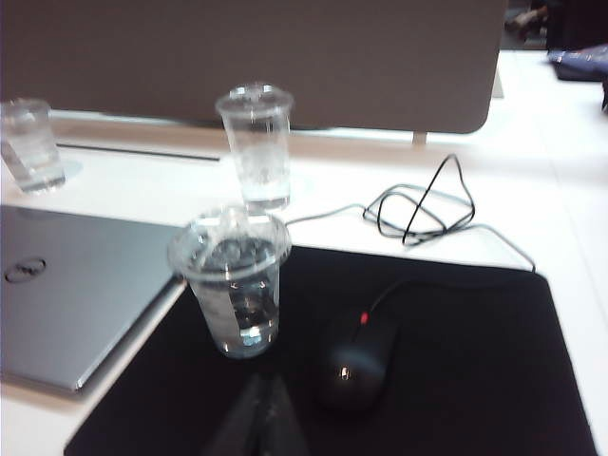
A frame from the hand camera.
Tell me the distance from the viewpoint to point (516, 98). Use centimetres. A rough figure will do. Estimated at 92 cm.
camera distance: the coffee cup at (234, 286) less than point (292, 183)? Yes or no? yes
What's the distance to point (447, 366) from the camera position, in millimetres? Close to 359 mm.
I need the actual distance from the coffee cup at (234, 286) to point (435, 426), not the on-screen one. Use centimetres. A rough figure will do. Roughly 18 cm.
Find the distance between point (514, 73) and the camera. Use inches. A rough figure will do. It's roughly 42 in from the lens.
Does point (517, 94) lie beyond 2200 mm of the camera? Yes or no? no
